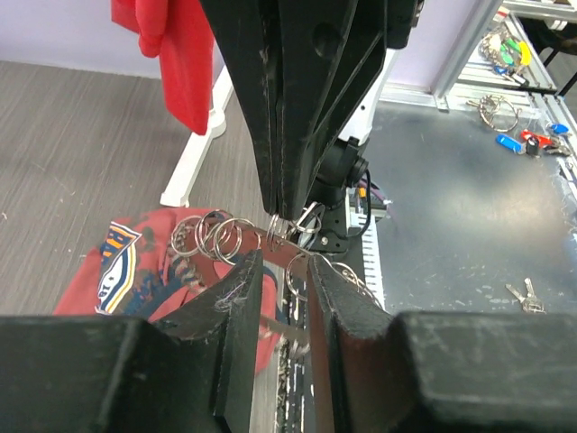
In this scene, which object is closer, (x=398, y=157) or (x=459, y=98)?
(x=398, y=157)

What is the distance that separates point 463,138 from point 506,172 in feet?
0.324

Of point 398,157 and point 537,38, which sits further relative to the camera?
point 537,38

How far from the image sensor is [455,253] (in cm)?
52.7

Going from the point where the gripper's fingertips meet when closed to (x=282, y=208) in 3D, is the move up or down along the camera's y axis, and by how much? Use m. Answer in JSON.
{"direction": "up", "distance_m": 0.021}

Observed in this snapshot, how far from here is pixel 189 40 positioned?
34.9 centimetres

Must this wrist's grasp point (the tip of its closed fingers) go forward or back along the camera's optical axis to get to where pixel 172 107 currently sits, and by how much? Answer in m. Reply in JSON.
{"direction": "forward", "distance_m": 0.298}

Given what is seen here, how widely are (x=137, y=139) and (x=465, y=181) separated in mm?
561

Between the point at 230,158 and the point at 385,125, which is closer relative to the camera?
the point at 230,158

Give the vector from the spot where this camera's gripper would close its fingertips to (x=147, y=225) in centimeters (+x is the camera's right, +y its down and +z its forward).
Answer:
(-18.1, -0.8, 30.7)

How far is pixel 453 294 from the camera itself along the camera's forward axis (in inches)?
19.31

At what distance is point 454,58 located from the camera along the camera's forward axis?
661mm

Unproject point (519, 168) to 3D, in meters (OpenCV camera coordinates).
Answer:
(0.424, -0.091, 0.641)

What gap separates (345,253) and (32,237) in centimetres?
42.8

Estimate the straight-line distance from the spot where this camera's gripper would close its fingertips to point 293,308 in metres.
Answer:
0.325

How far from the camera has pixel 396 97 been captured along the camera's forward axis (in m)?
0.707

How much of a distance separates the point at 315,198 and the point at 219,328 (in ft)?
1.497

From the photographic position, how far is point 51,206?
499mm

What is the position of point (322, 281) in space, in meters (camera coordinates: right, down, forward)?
(0.010, 0.019, 0.107)

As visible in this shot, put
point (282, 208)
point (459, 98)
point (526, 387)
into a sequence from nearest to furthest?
point (526, 387) → point (282, 208) → point (459, 98)

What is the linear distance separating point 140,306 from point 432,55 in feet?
2.185

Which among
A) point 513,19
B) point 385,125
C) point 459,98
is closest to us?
point 385,125

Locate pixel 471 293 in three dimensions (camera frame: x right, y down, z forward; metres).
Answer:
(0.258, 0.107, 0.493)

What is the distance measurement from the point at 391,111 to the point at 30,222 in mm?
633

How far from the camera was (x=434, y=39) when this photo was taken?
0.646 m

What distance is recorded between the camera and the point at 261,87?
0.108 metres

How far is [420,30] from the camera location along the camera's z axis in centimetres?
63.2
